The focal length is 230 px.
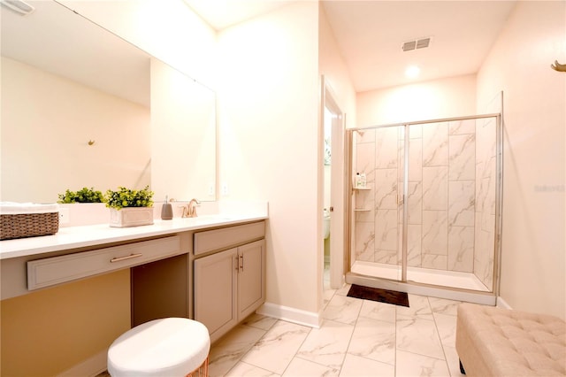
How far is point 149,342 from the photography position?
92 centimetres

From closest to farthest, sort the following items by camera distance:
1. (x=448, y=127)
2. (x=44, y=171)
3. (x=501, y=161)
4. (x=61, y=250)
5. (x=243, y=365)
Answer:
(x=61, y=250) < (x=44, y=171) < (x=243, y=365) < (x=501, y=161) < (x=448, y=127)

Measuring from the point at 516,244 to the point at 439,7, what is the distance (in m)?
2.18

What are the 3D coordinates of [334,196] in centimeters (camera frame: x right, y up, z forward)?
(61, -9, 277)

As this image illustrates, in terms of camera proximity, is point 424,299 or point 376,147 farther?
point 376,147

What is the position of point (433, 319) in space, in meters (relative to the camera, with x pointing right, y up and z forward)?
(1.33, -1.16, 2.06)

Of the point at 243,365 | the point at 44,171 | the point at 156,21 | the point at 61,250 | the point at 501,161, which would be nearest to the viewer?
the point at 61,250

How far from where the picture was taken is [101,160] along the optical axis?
1.44 m

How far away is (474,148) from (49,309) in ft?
14.2

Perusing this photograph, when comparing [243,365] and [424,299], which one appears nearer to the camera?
[243,365]

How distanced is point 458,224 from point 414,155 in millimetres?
1091

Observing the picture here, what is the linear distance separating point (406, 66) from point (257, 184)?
260 centimetres

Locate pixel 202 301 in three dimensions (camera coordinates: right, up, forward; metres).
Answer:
(-0.48, -0.68, 1.41)

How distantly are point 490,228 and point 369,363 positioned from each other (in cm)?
217

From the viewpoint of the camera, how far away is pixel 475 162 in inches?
121

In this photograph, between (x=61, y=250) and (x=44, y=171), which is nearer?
(x=61, y=250)

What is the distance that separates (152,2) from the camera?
5.72 feet

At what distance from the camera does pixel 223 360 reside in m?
1.50

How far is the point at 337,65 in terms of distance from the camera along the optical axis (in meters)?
2.61

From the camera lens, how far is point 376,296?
254cm

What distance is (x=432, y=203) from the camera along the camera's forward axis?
10.7 feet

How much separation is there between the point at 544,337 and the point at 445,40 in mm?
2756

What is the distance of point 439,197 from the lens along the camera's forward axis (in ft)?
10.7
